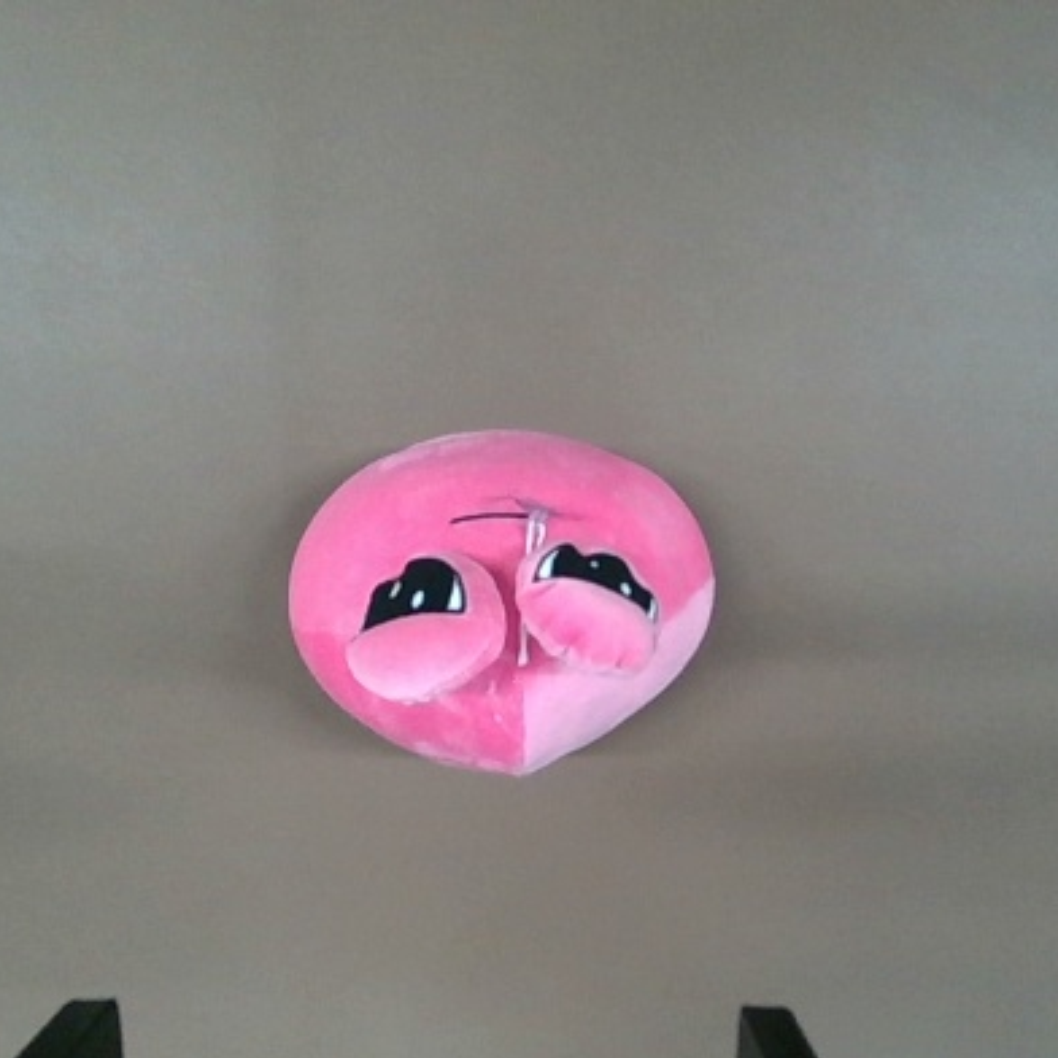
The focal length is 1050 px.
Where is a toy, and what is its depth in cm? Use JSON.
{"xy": [500, 592], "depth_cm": 40.7}
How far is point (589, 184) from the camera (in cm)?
50.5
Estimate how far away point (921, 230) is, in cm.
51.2
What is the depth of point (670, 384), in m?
0.528
